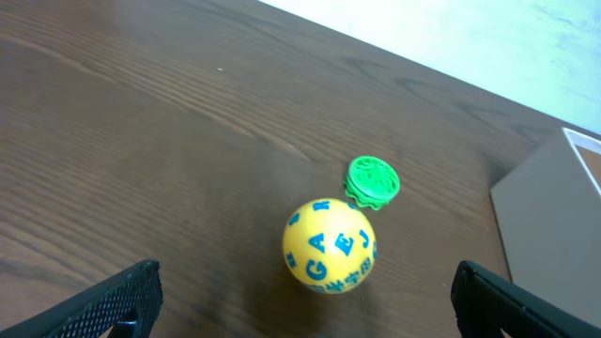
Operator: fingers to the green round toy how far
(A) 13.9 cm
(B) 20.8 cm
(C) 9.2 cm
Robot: (B) 20.8 cm
